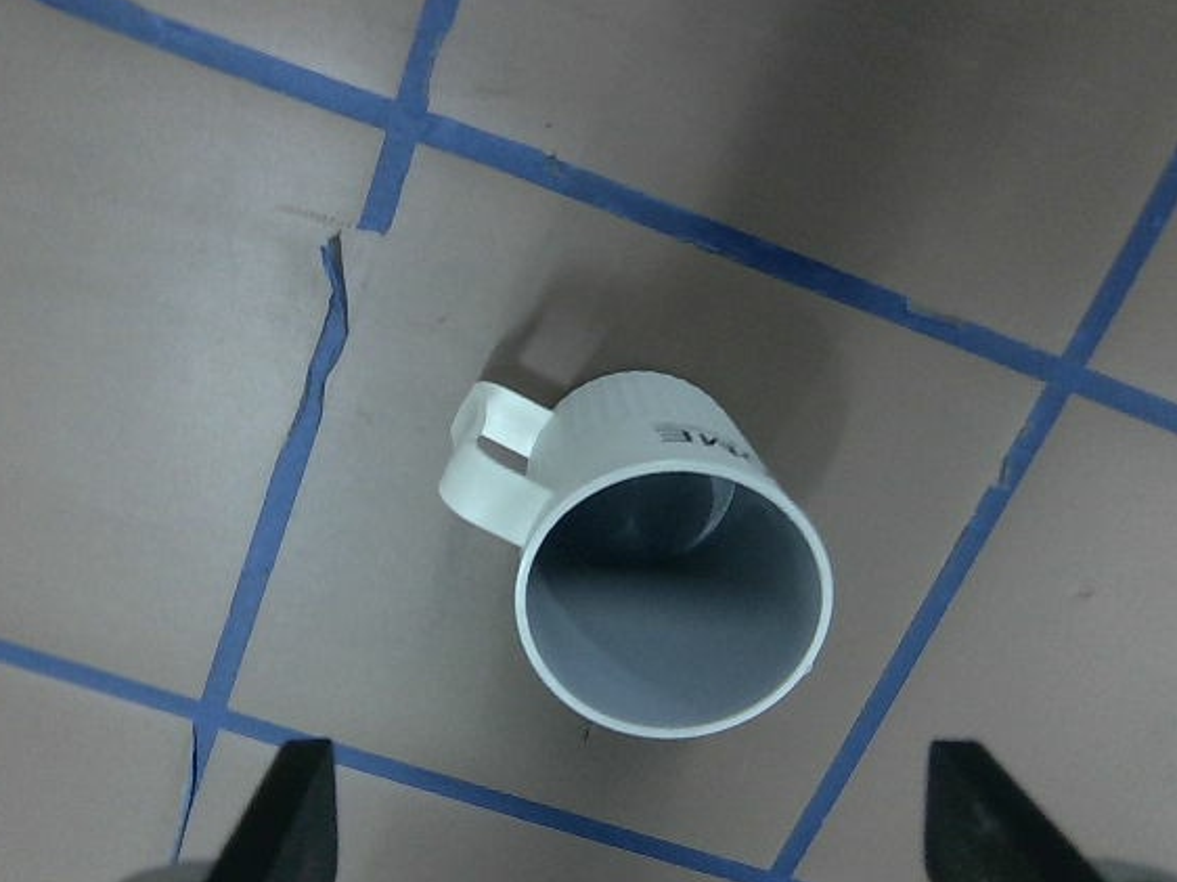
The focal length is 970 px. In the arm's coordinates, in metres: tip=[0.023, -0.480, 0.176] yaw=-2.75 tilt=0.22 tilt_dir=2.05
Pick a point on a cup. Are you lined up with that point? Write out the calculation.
Cup: pixel (675, 579)
Spot straight below the gripper: (572, 411)
Error right in the image ≈ 0.034 m
Error up in the image ≈ -0.054 m
Image right, in the arm's axes = (cos(yaw), sin(yaw)) = (cos(-2.75), sin(-2.75)) = (-0.924, -0.382)
Image up, in the arm's axes = (-sin(yaw), cos(yaw)) = (0.382, -0.924)
Move = error right × image right + error up × image up = 0.034 × (-0.924, -0.382) + (-0.054) × (0.382, -0.924) = (-0.052, 0.037) m
New position = tip + move = (0.023, -0.480) + (-0.052, 0.037) = (-0.029, -0.443) m
Distance to move = √((-0.052)² + 0.037²) = 0.064 m
Lined up (within 0.02 m)? 0.064 ≥ 0.02, so no
